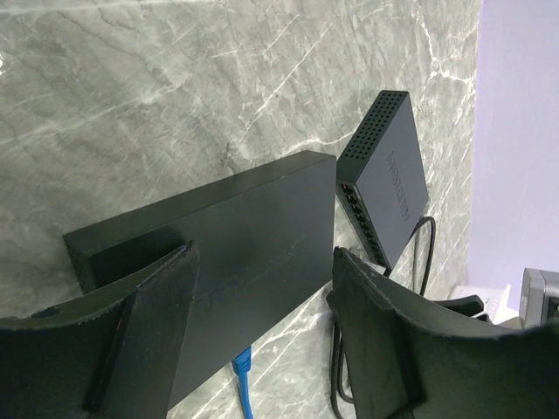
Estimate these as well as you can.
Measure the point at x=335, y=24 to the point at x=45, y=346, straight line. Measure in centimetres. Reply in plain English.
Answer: It's about 24.2cm.
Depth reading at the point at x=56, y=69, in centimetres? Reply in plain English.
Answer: 12.0cm, roughly.
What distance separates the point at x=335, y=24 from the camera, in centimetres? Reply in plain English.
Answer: Its depth is about 22.9cm.
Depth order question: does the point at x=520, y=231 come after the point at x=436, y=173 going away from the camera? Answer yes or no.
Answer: Yes
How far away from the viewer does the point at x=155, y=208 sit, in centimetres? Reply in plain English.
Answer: Looks like 15.7cm.
